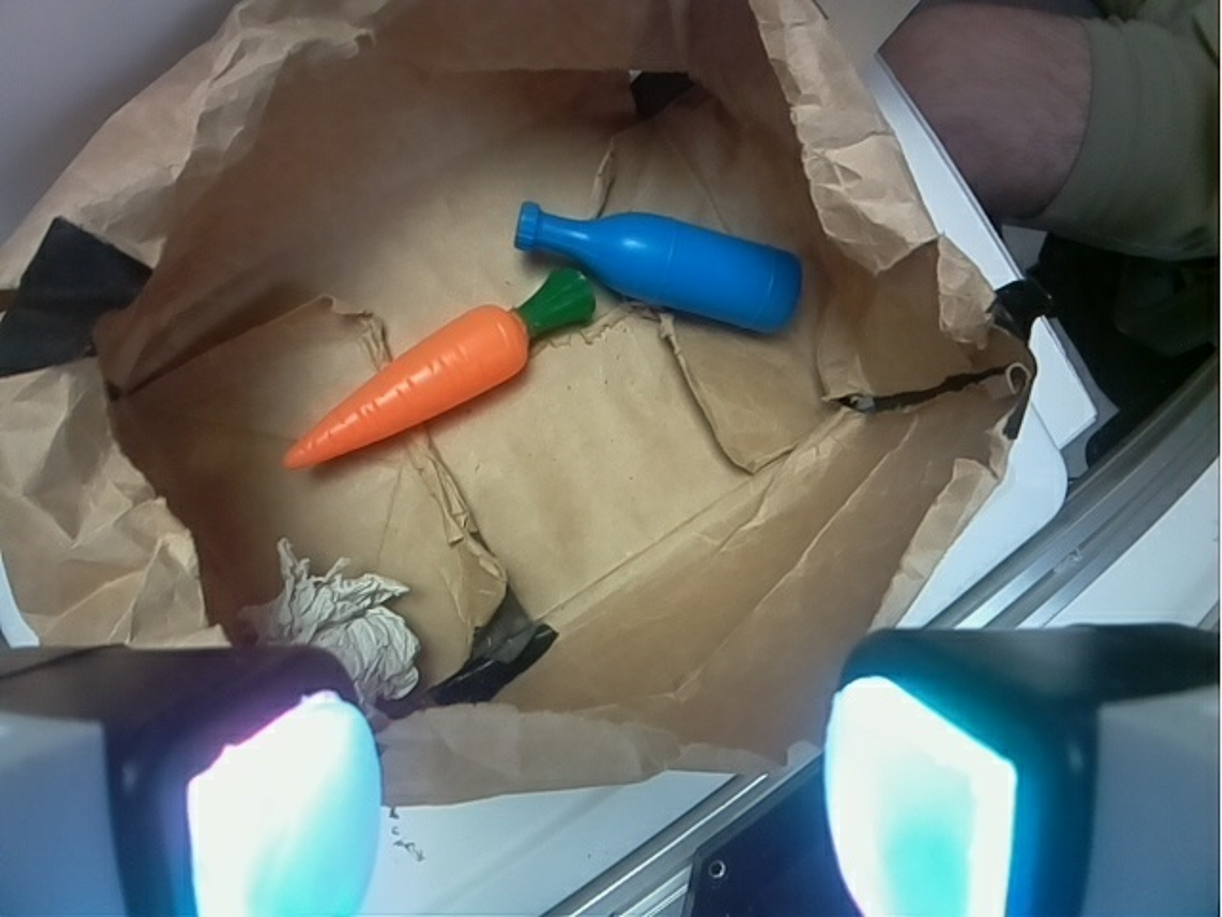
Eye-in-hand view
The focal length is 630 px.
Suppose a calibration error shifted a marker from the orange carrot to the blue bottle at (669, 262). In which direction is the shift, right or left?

right

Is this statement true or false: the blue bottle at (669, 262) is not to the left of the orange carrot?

true

